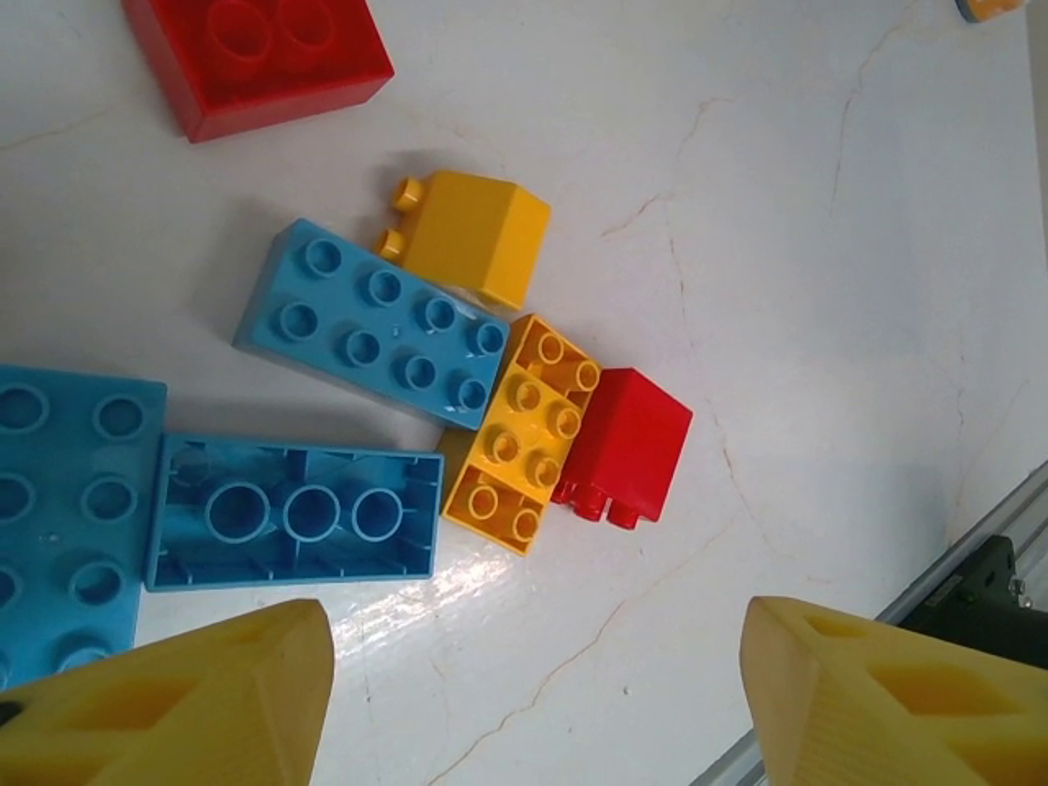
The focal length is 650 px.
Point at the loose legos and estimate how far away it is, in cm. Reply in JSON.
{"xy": [393, 328], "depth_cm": 16.1}
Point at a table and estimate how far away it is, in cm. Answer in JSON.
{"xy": [817, 246], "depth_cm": 31.2}
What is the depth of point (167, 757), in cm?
5.6
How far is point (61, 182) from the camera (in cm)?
13.7
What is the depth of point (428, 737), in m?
0.187
